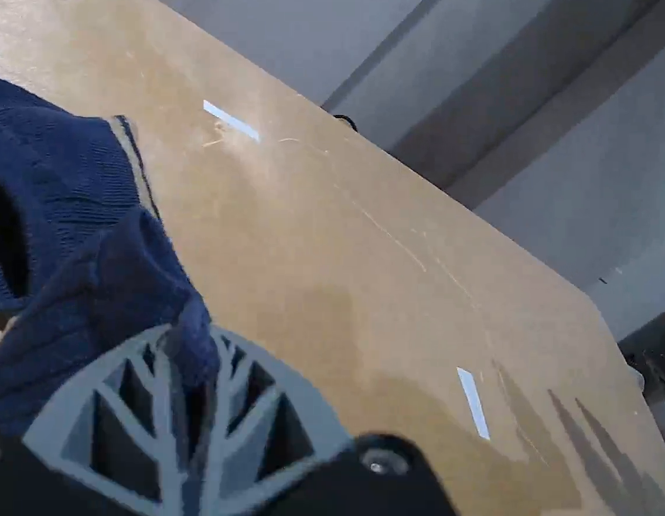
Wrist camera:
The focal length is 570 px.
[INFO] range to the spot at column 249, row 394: 4.1 in
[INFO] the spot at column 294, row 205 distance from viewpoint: 13.4 in
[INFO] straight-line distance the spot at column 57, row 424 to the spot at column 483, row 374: 13.1 in
